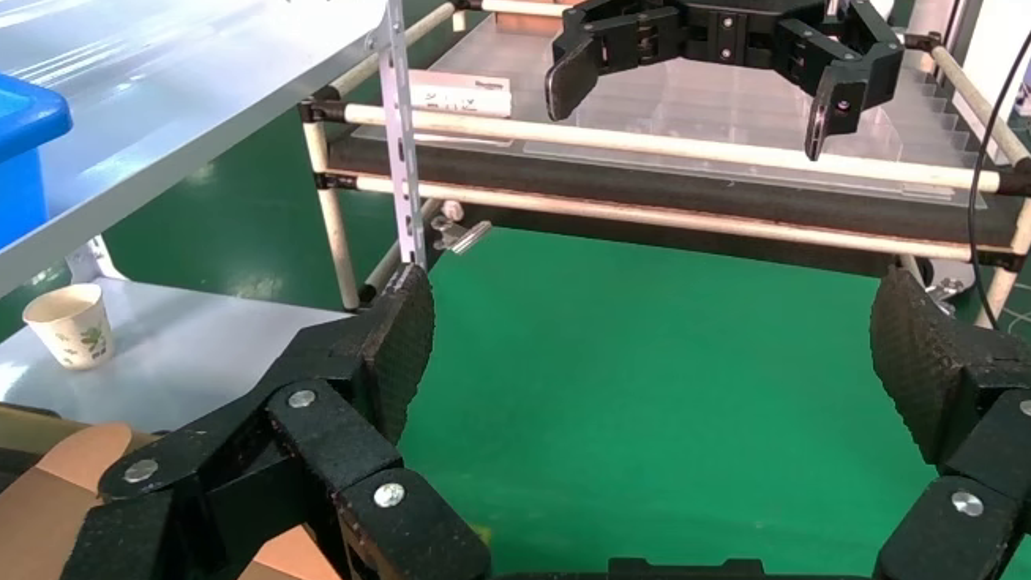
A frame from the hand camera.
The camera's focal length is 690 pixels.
The object referred to as the paper cup is roughly 9.3 centimeters long.
